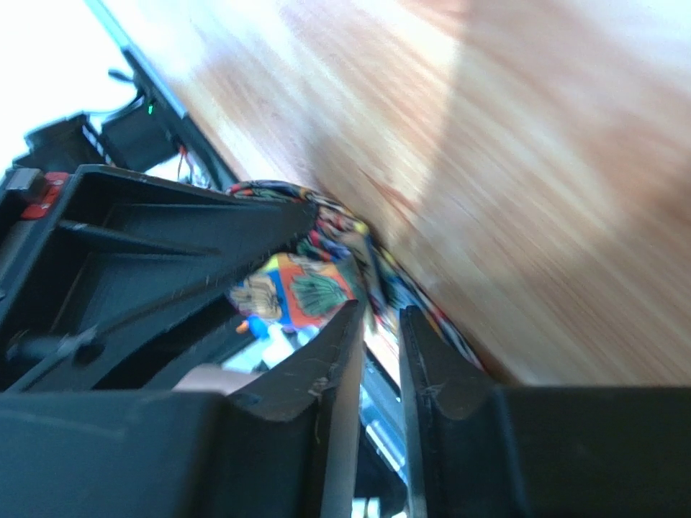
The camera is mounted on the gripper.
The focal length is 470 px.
camera-to-point (48, 192) distance	16.5 cm.
point (496, 282) or point (135, 57) farther away	Point (135, 57).
point (196, 360) distance to camera	17.4 cm.
point (421, 126) depth estimate	9.0 cm.
camera-to-point (308, 289) distance	15.0 cm.
point (151, 225) observed depth	16.9 cm.
